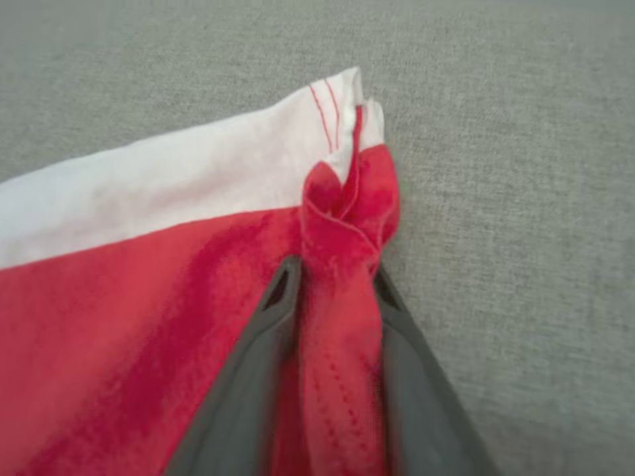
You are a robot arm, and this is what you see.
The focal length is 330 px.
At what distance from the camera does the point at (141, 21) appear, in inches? Close to 6.0 inches.
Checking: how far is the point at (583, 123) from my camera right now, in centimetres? About 10.5 centimetres from the camera.
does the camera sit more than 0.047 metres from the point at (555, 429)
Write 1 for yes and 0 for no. 1
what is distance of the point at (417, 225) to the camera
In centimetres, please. Maybe 10.1 centimetres.
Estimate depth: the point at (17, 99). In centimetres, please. About 14.0 centimetres from the camera.
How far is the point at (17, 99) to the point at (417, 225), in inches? That's roughly 7.0 inches.
